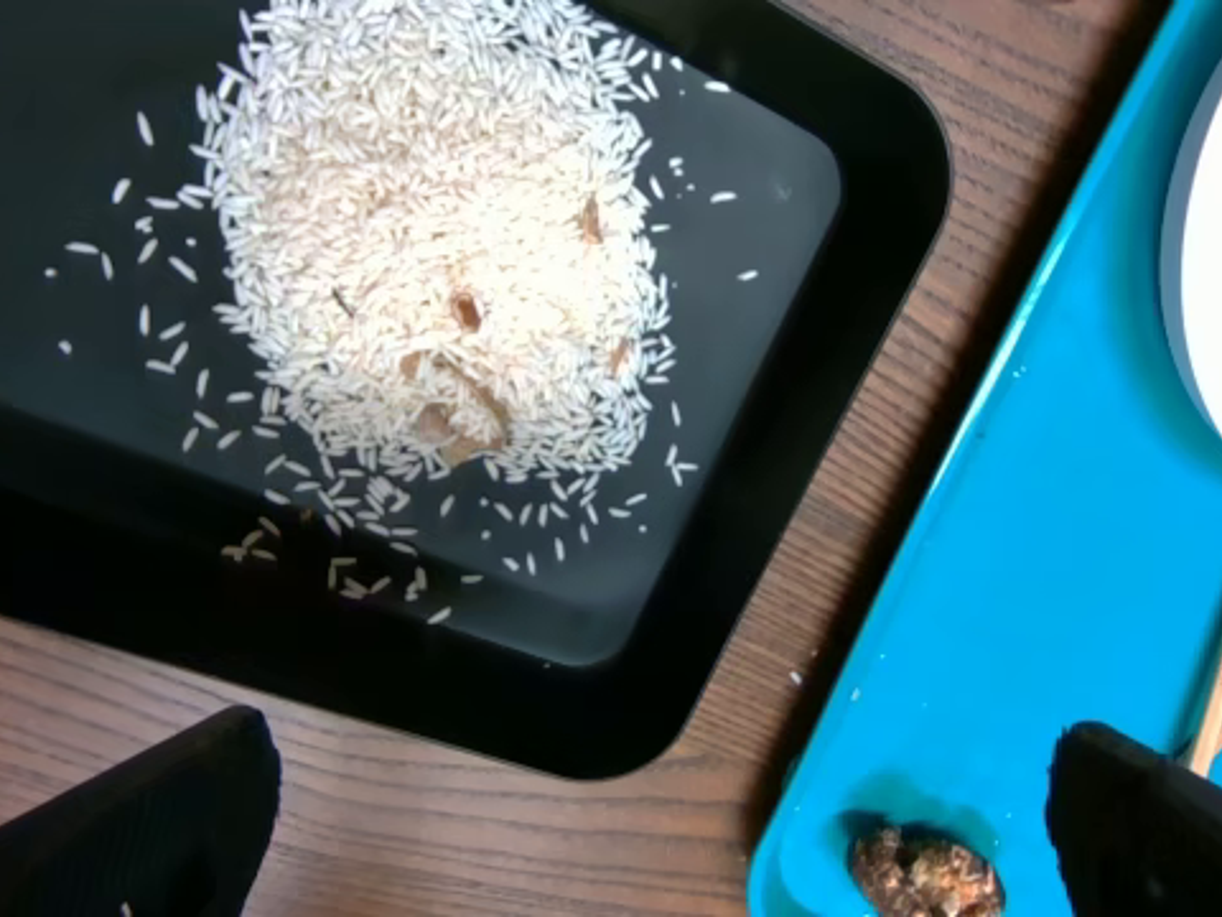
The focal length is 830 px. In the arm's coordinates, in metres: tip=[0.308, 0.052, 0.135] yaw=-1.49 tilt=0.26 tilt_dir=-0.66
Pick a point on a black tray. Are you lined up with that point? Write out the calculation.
Black tray: pixel (44, 518)
Where the gripper would land: (573, 451)
Offset right in the image ≈ -0.132 m
Offset up in the image ≈ -0.012 m
Image right, in the arm's axes = (cos(yaw), sin(yaw)) = (cos(-1.49), sin(-1.49)) = (0.081, -0.997)
Image up, in the arm's axes = (-sin(yaw), cos(yaw)) = (0.997, 0.081)
Move = offset right × image right + offset up × image up = -0.132 × (0.081, -0.997) + (-0.012) × (0.997, 0.081) = (-0.023, 0.131) m
New position = tip + move = (0.308, 0.052) + (-0.023, 0.131) = (0.285, 0.183) m
Distance to move = √((-0.023)² + 0.131²) = 0.133 m
Lined up (within 0.02 m)? 0.133 ≥ 0.02, so no
